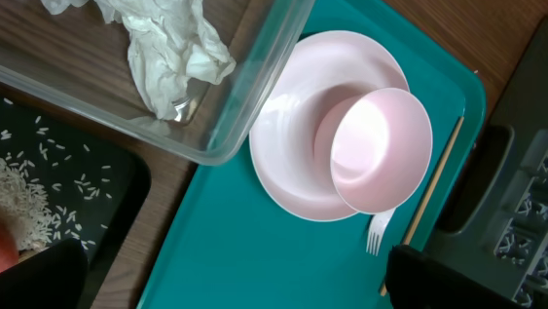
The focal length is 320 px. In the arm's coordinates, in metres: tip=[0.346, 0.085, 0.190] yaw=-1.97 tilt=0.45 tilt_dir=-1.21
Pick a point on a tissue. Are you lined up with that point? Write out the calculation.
Tissue: pixel (179, 52)
Where the gripper would land: (163, 149)
Offset right in the picture ≈ 0.013 m
Offset up in the picture ≈ 0.083 m
Picture right, in the arm's axes = (cos(yaw), sin(yaw)) = (cos(-1.97), sin(-1.97)) = (-0.389, -0.921)
Picture up, in the arm's axes = (-sin(yaw), cos(yaw)) = (0.921, -0.389)
Move = offset right × picture right + offset up × picture up = 0.013 × (-0.389, -0.921) + 0.083 × (0.921, -0.389) = (0.071, -0.044) m
Goal = tip + move = (0.346, 0.085) + (0.071, -0.044) = (0.417, 0.041) m
Length of the move = √(0.071² + (-0.044)²) = 0.084 m
Lined up (within 0.02 m)? 0.084 ≥ 0.02, so no
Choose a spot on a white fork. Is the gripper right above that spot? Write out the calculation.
White fork: pixel (380, 224)
Where the gripper would land: (163, 149)
Offset right in the picture ≈ 0.242 m
Offset up in the picture ≈ -0.098 m
Picture right, in the arm's axes = (cos(yaw), sin(yaw)) = (cos(-1.97), sin(-1.97)) = (-0.389, -0.921)
Picture up, in the arm's axes = (-sin(yaw), cos(yaw)) = (0.921, -0.389)
Move = offset right × picture right + offset up × picture up = 0.242 × (-0.389, -0.921) + (-0.098) × (0.921, -0.389) = (-0.184, -0.185) m
Goal = tip + move = (0.346, 0.085) + (-0.184, -0.185) = (0.162, -0.100) m
Length of the move = √((-0.184)² + (-0.185)²) = 0.261 m
Lined up (within 0.02 m)? 0.261 ≥ 0.02, so no
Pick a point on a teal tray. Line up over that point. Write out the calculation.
Teal tray: pixel (252, 263)
Where the gripper would land: (163, 149)
Offset right in the picture ≈ 0.087 m
Offset up in the picture ≈ -0.124 m
Picture right, in the arm's axes = (cos(yaw), sin(yaw)) = (cos(-1.97), sin(-1.97)) = (-0.389, -0.921)
Picture up, in the arm's axes = (-sin(yaw), cos(yaw)) = (0.921, -0.389)
Move = offset right × picture right + offset up × picture up = 0.087 × (-0.389, -0.921) + (-0.124) × (0.921, -0.389) = (-0.148, -0.032) m
Goal = tip + move = (0.346, 0.085) + (-0.148, -0.032) = (0.198, 0.053) m
Length of the move = √((-0.148)² + (-0.032)²) = 0.151 m
Already lined up (within 0.02 m)? 0.151 ≥ 0.02, so no
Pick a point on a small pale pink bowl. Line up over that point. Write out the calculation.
Small pale pink bowl: pixel (376, 133)
Where the gripper would land: (163, 149)
Offset right in the picture ≈ 0.225 m
Offset up in the picture ≈ 0.010 m
Picture right, in the arm's axes = (cos(yaw), sin(yaw)) = (cos(-1.97), sin(-1.97)) = (-0.389, -0.921)
Picture up, in the arm's axes = (-sin(yaw), cos(yaw)) = (0.921, -0.389)
Move = offset right × picture right + offset up × picture up = 0.225 × (-0.389, -0.921) + 0.010 × (0.921, -0.389) = (-0.078, -0.211) m
Goal = tip + move = (0.346, 0.085) + (-0.078, -0.211) = (0.268, -0.126) m
Length of the move = √((-0.078)² + (-0.211)²) = 0.225 m
Already lined up (within 0.02 m)? 0.225 ≥ 0.02, so no
